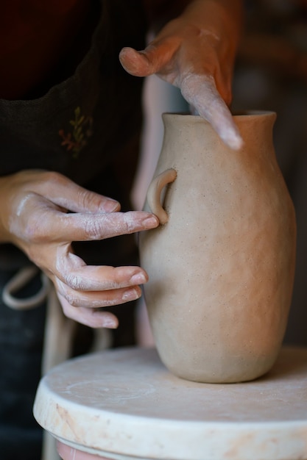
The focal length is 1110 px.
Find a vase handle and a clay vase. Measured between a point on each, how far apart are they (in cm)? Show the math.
Vase handle: at (157, 193), depth ≈ 84.3 cm
Clay vase: at (219, 251), depth ≈ 83.2 cm
Gap across the image ≈ 6.3 cm
Depth gap = 84.3 − 83.2 = 1.1 cm
Total distance = √(gap across the image² + depth gap²) = √(6.3² + 1.1²) = 6.4 cm
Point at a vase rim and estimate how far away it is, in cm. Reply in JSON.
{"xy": [235, 114], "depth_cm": 88.1}
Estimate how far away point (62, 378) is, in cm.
87.6
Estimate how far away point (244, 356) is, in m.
0.855
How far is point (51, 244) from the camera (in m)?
0.858
